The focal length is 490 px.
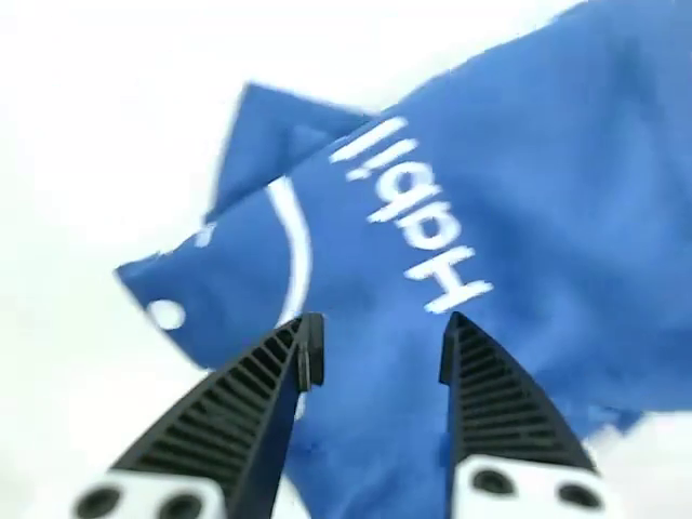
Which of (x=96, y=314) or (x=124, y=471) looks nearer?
(x=124, y=471)

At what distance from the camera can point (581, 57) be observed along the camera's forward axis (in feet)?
0.428

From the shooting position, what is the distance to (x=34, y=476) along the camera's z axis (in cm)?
20.3

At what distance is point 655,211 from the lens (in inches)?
5.63

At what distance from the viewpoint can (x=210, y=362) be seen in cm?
15.0

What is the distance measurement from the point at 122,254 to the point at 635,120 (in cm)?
16.5

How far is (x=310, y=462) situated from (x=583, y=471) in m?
0.107

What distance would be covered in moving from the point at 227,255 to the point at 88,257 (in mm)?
64

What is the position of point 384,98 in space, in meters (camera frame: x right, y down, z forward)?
(0.012, -0.049, 0.149)

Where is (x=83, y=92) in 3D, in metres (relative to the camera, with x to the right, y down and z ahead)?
(-0.081, -0.052, 0.151)

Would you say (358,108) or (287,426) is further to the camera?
(358,108)

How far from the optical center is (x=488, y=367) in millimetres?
104

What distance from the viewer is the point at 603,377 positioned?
165 mm

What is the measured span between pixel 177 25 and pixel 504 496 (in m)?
0.146

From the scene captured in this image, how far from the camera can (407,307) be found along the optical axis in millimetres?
148

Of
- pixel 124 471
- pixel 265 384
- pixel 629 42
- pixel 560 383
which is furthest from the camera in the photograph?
pixel 560 383

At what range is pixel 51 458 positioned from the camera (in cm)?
19.9

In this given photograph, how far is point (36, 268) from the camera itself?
0.562 feet

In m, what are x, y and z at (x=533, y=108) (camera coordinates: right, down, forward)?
(0.051, -0.041, 0.133)

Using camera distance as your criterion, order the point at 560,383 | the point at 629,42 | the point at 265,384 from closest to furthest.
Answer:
the point at 265,384
the point at 629,42
the point at 560,383

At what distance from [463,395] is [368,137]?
0.072m

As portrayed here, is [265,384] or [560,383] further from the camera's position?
[560,383]

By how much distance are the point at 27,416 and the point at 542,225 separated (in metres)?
0.202
